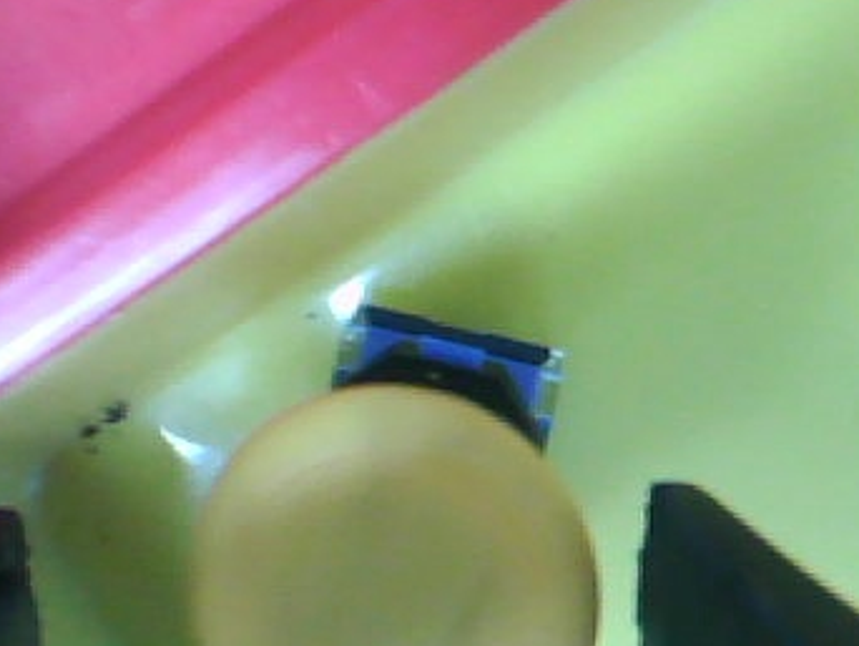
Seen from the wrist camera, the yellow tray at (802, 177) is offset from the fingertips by 64 mm right.
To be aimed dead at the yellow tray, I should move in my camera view up.
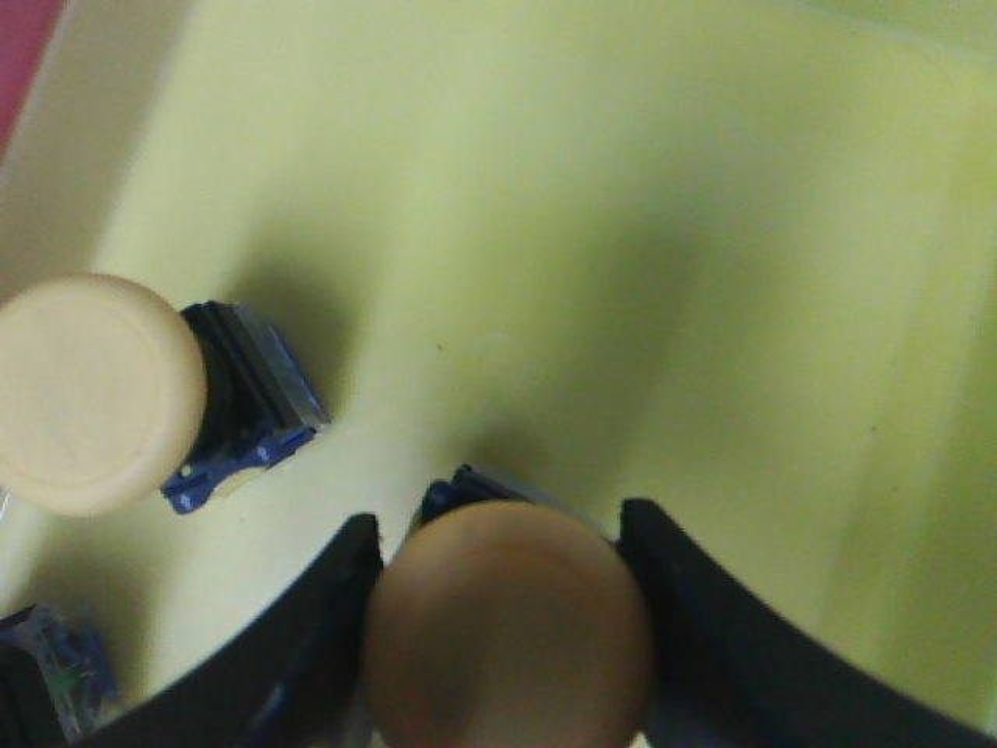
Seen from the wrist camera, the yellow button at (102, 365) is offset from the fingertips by 67 mm left.
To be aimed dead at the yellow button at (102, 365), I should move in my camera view up.
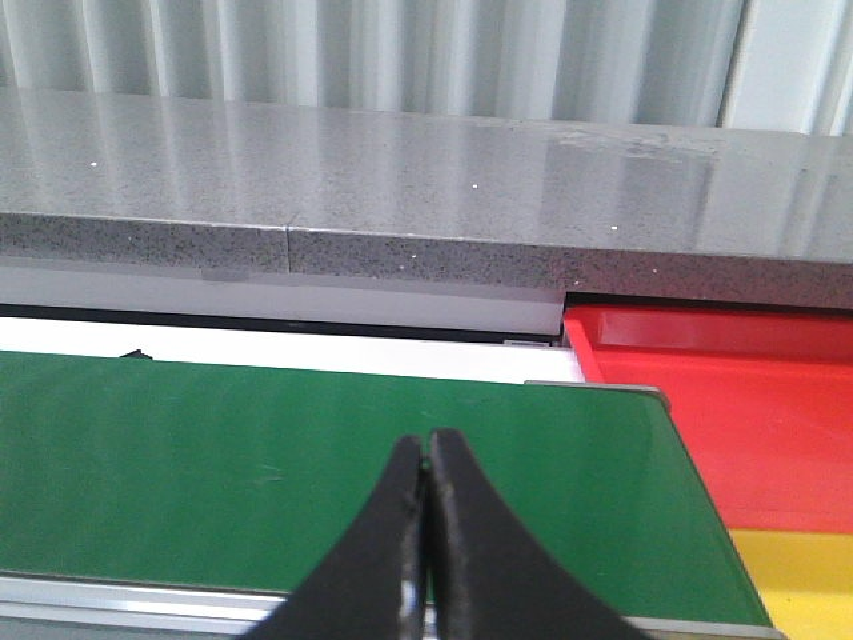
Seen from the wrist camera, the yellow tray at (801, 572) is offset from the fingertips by 183 mm right.
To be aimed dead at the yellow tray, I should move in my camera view down.
